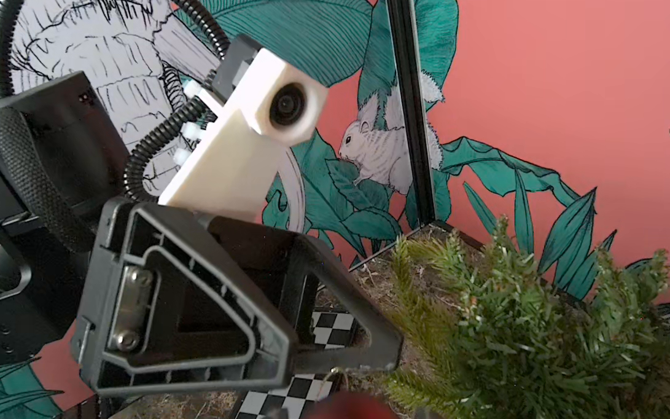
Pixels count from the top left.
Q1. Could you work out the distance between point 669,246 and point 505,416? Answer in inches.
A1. Approximately 17.9 in.

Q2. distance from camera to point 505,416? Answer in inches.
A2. Approximately 8.1 in.

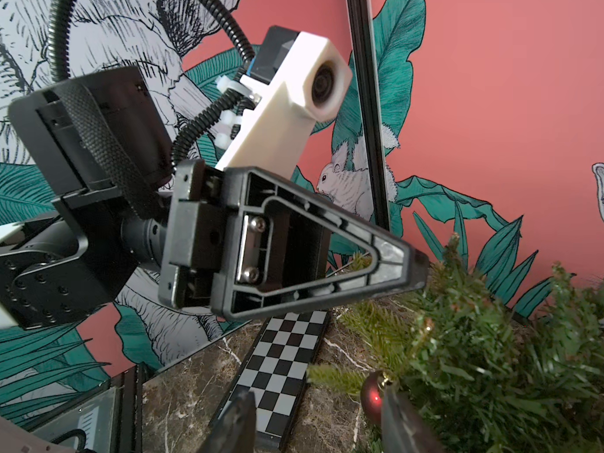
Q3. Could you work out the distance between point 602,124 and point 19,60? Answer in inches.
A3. Approximately 31.3 in.

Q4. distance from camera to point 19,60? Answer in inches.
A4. Approximately 17.6 in.

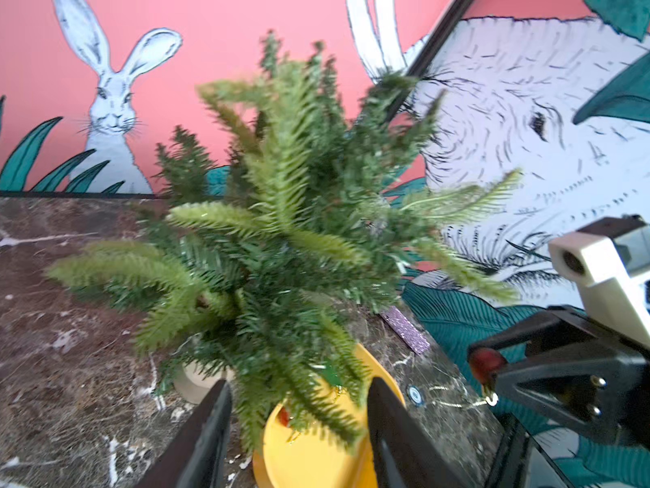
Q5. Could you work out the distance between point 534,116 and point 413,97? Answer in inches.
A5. Approximately 11.3 in.

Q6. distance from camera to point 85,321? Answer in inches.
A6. Approximately 12.7 in.

